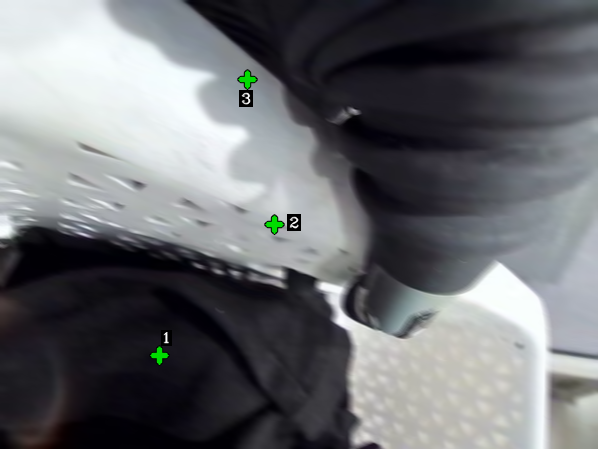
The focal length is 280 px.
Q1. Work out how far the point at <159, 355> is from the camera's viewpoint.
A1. 4.8 in.

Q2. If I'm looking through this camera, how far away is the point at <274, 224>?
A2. 3.3 in.

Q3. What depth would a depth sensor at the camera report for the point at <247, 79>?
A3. 2.6 in.

